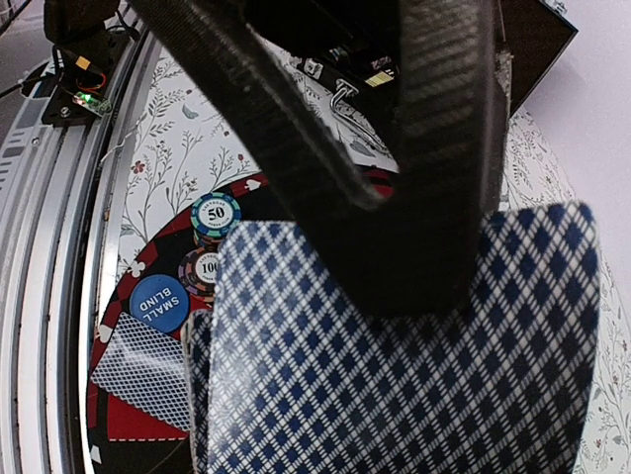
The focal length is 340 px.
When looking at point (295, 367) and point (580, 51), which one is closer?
point (295, 367)

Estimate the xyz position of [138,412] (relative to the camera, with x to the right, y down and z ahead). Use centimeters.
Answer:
(-12.8, 12.6, 19.8)

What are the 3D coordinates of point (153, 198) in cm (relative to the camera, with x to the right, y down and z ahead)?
(-14.8, -3.5, 28.3)

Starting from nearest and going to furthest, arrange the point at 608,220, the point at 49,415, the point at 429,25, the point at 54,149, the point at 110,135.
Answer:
1. the point at 429,25
2. the point at 49,415
3. the point at 54,149
4. the point at 110,135
5. the point at 608,220

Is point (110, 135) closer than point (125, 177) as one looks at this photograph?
No

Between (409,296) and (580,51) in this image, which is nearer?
(409,296)

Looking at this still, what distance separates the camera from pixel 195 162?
0.31 metres

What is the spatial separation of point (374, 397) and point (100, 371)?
24.2 cm

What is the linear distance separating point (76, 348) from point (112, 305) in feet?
0.18

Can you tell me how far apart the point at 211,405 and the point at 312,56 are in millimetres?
102

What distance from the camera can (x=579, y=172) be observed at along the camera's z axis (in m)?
0.49

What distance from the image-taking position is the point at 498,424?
0.03 meters

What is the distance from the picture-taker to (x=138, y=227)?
266 millimetres

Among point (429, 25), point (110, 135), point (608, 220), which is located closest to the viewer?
point (429, 25)

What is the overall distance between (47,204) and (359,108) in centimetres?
37.0

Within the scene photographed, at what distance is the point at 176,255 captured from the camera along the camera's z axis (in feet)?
0.85

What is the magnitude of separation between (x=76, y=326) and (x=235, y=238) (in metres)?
0.26

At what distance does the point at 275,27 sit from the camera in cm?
8.2

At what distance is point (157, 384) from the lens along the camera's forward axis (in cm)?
21.0

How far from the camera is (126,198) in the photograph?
0.902ft

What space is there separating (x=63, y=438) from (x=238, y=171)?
0.29m

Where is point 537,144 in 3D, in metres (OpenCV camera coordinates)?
(0.424, -0.175, 0.530)

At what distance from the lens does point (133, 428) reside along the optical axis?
191mm
